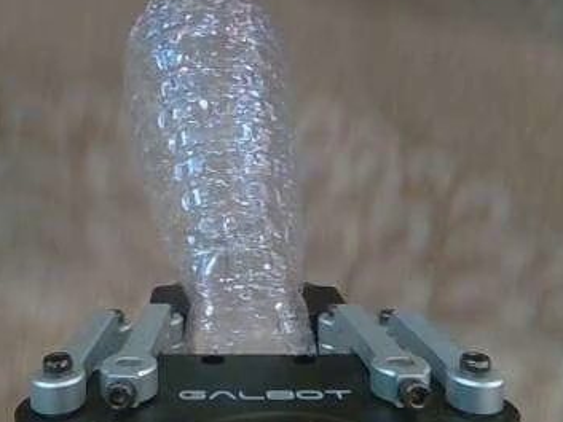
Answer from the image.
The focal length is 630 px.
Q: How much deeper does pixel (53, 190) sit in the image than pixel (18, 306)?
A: About 6.2cm
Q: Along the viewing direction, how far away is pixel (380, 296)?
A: About 37.6cm
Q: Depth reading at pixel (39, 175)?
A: About 37.5cm
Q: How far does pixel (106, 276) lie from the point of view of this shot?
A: About 33.3cm
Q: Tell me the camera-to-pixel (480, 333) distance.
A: About 37.4cm
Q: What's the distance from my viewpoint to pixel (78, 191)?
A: About 37.3cm
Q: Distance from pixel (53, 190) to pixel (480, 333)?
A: About 26.2cm
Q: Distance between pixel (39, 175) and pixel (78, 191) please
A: About 2.8cm
